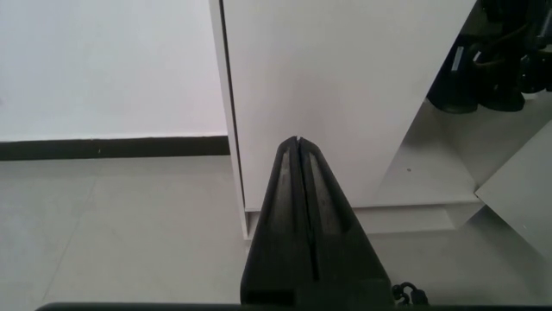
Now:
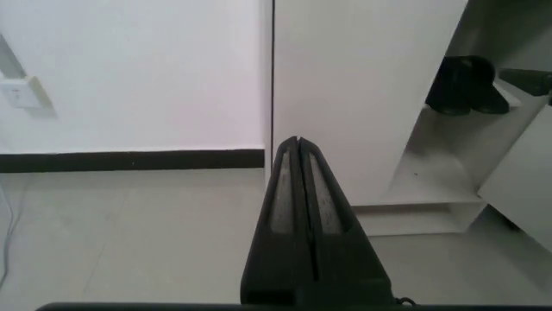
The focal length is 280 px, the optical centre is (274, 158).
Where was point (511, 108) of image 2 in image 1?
[525, 103]
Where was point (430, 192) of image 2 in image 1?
[424, 192]
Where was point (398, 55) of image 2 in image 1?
[389, 44]
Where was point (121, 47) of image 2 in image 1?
[61, 19]
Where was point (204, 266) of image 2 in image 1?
[174, 268]
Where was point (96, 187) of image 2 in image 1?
[59, 178]
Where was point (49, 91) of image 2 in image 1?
out of view
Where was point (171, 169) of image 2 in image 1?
[141, 157]
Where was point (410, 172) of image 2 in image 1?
[403, 168]
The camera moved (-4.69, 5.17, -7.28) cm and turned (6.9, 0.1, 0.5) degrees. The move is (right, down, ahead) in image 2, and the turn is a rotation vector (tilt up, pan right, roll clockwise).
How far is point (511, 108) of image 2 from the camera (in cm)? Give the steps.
Match in image 1: (525, 103)
Lens distortion: too large to triangulate
Depth by eye ≈ 49.4 cm
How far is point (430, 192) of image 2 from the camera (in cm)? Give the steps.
Match in image 1: (424, 192)
Lens distortion: small
Corrected for the turn = (424, 192) rotated by (-6.9, -0.1, -0.5) degrees = (427, 225)
Disparity in y = 225 - 192 = 33 px
Pixels from centre = 225 - 158 = 67 px
Depth = (focal length · move down - pixels from centre · move ahead) / disparity = (280 · 5.17 - 67 · (-7.28)) / 33 = (1447.6 - (-487.76)) / 33 = 1935.36 / 33 = 58.6 cm
